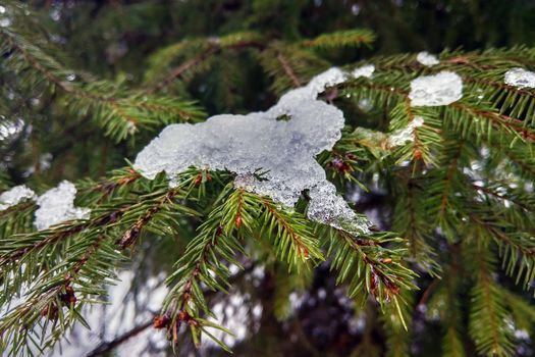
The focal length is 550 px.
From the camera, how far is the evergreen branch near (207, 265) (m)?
0.259 meters.

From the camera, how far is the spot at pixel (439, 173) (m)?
0.339 meters.

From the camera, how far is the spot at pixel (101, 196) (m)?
0.325 meters.

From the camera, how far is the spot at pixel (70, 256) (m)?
0.268 meters.

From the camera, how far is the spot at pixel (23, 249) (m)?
0.282 meters.

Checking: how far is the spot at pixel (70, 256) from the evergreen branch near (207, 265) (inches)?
2.7 inches.

